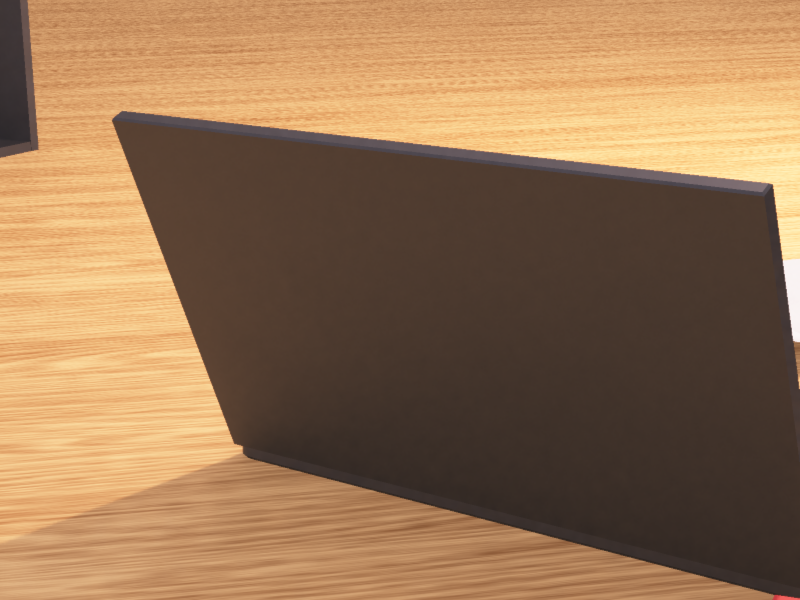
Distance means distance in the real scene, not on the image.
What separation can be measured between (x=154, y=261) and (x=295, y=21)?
66.90 inches

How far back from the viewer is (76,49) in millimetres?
2564

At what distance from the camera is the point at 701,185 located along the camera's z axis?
1.941ft

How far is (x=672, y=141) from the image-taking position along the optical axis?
1726 mm

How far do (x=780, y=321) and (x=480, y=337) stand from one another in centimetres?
14.4

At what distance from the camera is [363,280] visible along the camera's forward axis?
726 mm

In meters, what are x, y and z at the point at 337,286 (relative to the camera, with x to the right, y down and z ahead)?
(-0.028, -0.006, 0.738)

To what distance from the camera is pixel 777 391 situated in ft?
2.065

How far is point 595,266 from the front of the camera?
0.643 meters

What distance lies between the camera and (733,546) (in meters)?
0.696

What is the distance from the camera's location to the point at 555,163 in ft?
2.062

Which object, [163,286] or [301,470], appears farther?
[163,286]

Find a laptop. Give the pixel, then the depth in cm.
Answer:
(494, 334), 69.9 cm

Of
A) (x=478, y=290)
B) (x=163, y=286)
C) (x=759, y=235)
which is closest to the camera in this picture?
(x=759, y=235)

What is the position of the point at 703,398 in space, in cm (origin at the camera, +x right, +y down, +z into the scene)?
(12.0, 3.9, 65.4)

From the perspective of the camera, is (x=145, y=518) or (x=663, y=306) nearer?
(x=663, y=306)

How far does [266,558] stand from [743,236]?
0.274 m

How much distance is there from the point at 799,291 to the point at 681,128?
69.4 cm
